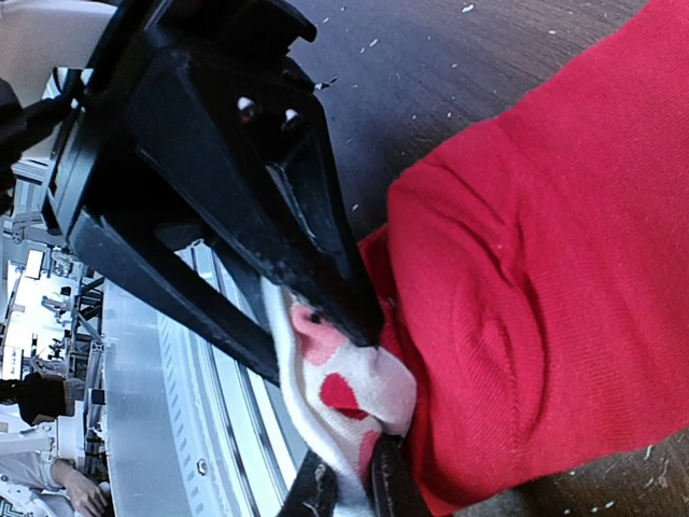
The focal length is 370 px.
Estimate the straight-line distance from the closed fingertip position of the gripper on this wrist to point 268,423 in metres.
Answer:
0.065

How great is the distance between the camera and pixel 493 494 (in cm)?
6.6

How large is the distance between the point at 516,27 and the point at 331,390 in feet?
0.391

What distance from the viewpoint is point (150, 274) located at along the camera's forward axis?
0.082 metres

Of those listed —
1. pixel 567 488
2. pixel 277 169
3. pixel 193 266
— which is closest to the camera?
pixel 567 488

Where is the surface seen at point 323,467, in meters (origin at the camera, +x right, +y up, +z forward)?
(-0.006, -0.048, 0.073)

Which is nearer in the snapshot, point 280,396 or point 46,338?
point 280,396

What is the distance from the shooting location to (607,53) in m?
0.066

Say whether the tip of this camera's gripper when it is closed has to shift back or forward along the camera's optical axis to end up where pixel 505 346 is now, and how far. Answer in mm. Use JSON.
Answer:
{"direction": "back", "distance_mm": 21}

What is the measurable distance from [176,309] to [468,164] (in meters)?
0.084

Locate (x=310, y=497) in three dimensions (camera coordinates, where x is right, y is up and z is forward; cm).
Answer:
(-0.8, -4.9, 6.3)

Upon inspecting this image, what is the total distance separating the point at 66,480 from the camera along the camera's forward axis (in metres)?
0.546

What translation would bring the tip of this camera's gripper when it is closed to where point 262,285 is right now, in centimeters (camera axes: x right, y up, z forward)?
(-2.4, 4.7, 0.0)

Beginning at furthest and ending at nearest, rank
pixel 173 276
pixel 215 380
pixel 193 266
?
pixel 193 266, pixel 215 380, pixel 173 276

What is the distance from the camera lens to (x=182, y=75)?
2.37 inches

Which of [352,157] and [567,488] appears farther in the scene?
[352,157]

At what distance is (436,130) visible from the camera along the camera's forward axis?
0.362 ft

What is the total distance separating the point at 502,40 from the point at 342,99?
0.251 ft

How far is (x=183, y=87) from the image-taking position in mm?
61

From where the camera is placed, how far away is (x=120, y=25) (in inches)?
2.50

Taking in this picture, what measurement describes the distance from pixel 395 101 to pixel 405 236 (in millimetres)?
63

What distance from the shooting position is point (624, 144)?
0.062m

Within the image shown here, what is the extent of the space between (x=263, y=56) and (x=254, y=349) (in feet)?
0.284

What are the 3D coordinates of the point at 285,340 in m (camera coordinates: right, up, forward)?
(-0.015, -0.020, 0.084)

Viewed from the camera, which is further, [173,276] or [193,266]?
[193,266]

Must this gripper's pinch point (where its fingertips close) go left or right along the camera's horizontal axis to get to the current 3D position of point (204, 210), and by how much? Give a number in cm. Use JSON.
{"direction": "left", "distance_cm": 3.2}
